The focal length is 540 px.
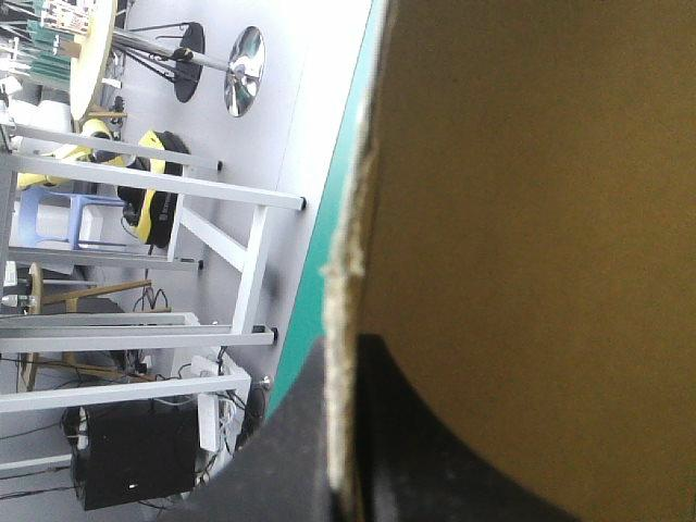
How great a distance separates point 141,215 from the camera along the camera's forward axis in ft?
11.420

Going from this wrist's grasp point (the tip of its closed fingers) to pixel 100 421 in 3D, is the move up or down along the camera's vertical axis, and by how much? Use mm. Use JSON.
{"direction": "down", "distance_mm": 701}

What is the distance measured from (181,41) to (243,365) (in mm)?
2482

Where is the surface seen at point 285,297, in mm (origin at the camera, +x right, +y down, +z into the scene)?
(-261, 282, 2408)

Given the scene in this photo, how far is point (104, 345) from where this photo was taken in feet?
6.226

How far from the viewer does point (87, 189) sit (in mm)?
4648

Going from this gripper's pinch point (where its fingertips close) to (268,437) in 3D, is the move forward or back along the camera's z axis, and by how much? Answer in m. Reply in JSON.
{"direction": "back", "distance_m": 0.042}

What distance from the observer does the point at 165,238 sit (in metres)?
3.490

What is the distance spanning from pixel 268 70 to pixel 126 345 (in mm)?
1603

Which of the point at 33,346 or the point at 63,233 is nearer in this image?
the point at 33,346

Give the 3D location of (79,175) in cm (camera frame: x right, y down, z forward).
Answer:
(-87.3, -19.6, 179.7)

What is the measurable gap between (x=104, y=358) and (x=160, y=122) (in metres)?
1.832

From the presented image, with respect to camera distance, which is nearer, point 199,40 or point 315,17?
point 315,17

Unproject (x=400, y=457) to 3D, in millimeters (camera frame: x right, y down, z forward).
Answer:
(8, 30, 72)

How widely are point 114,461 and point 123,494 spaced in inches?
5.50

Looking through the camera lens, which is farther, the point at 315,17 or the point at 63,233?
the point at 63,233

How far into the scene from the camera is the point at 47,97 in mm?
4622

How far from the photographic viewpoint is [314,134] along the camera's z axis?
239.4 cm

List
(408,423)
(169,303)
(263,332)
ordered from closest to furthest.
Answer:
(408,423) → (263,332) → (169,303)

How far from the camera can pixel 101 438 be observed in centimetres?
212.5

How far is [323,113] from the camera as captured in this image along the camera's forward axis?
2.359 meters

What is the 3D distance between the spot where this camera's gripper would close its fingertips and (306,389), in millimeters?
29

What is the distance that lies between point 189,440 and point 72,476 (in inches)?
18.62

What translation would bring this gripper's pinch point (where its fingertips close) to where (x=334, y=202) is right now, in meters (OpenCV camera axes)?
(-0.011, -0.062, 0.400)

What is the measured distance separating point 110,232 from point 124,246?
44.6 centimetres

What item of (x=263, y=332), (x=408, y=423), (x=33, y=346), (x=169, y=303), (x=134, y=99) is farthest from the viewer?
(x=134, y=99)

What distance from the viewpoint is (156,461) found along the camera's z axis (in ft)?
7.365
